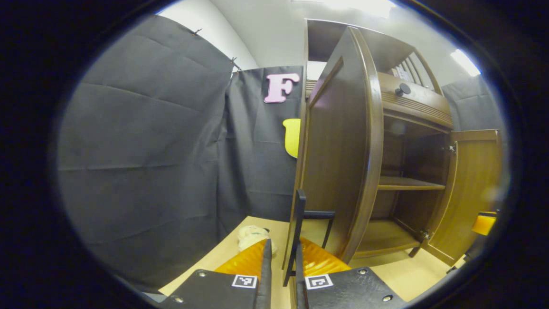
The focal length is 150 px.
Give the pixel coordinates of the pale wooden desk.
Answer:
[402,278]

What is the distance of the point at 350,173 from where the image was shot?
3.60 inches

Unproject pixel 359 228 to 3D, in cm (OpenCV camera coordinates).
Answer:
(5.2, 5.0, 7.1)

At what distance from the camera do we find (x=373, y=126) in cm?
7.2

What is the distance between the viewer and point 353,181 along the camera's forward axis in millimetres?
86

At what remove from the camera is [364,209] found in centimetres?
7.2

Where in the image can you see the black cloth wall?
[141,155]

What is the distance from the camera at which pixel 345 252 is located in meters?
0.071

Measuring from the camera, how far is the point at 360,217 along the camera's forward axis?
0.072 meters

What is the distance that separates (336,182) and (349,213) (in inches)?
1.39

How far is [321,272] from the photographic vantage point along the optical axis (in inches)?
2.27

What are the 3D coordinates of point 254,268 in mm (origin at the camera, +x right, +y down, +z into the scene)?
(-13, 75, 65)

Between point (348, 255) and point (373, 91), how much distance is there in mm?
121

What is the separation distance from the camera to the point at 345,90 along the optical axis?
0.104 metres
